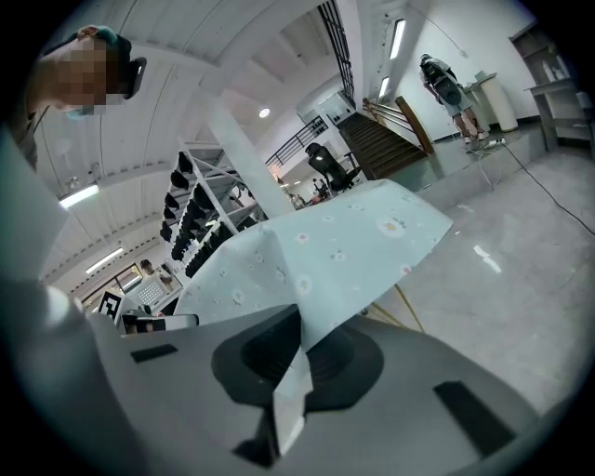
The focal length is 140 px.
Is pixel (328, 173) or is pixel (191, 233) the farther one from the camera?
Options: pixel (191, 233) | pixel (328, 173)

pixel (328, 173)

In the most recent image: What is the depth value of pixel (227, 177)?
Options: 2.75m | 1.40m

1.40m

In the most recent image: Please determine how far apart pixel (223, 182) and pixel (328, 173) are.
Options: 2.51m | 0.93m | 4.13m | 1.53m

1.53m

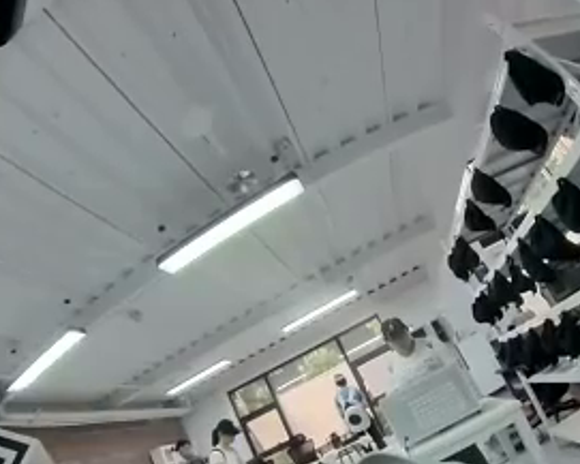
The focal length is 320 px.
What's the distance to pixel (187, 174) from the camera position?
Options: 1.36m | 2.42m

2.42m

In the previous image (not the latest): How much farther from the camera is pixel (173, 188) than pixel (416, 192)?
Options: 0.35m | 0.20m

0.35m

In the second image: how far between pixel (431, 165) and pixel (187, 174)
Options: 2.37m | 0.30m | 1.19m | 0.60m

2.37m

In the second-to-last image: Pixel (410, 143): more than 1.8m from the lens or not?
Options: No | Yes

Yes

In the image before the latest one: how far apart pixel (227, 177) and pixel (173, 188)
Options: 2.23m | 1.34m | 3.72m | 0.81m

0.81m

